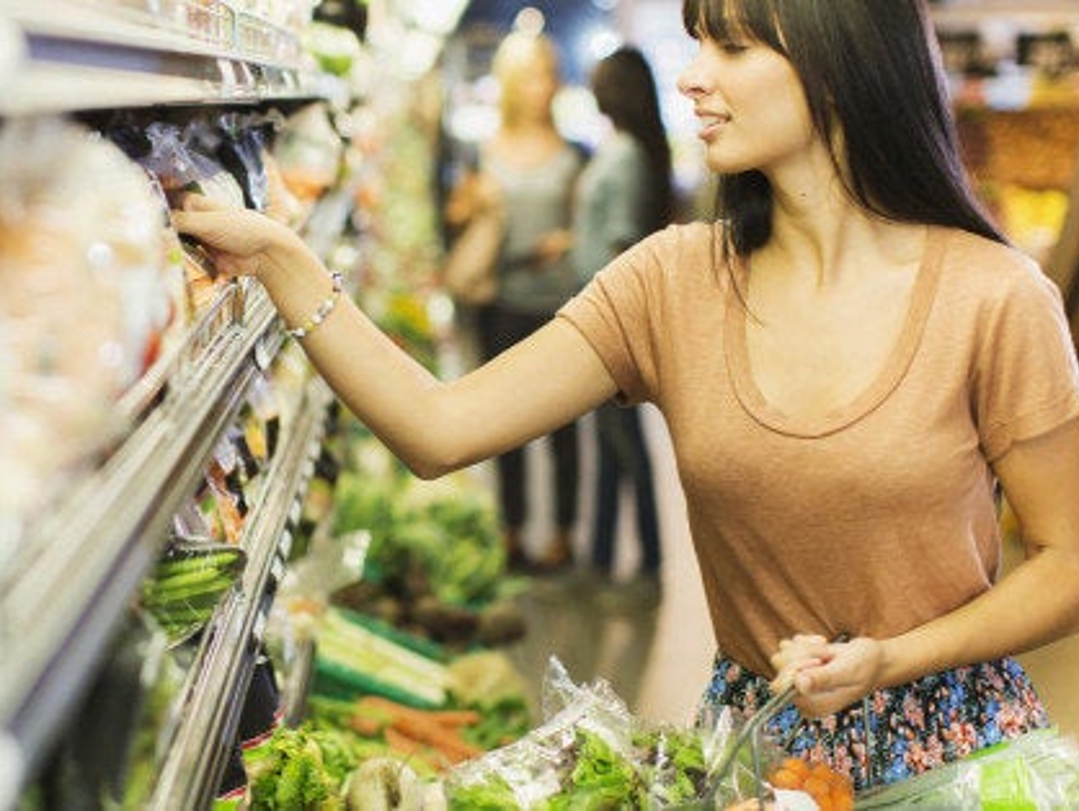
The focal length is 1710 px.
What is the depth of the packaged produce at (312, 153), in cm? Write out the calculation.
Endpoints: (310, 105), (309, 202)
Real size ≈ 19.8 cm
Size in the image = √((310 - 309)² + (202 - 105)²) = 97 px
Depth = focal length · real size / size in the image = 1710 · 19.8 / 97 = 349.1 cm
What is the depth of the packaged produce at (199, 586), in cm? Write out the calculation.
Endpoints: (236, 546), (170, 644)
Real size ≈ 13.6 cm
Size in the image = √((236 - 170)² + (644 - 546)²) = 118 px
Depth = focal length · real size / size in the image = 1710 · 13.6 / 118 = 197.1 cm
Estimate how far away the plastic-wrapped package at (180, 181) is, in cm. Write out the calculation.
Endpoints: (157, 123), (218, 297)
Real size ≈ 23.9 cm
Size in the image = √((218 - 157)² + (297 - 123)²) = 184 px
Depth = focal length · real size / size in the image = 1710 · 23.9 / 184 = 222.1 cm
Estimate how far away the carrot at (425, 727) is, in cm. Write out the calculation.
Endpoints: (355, 728), (476, 744)
Real size ≈ 26.0 cm
Size in the image = √((476 - 355)² + (744 - 728)²) = 122 px
Depth = focal length · real size / size in the image = 1710 · 26.0 / 122 = 364.4 cm
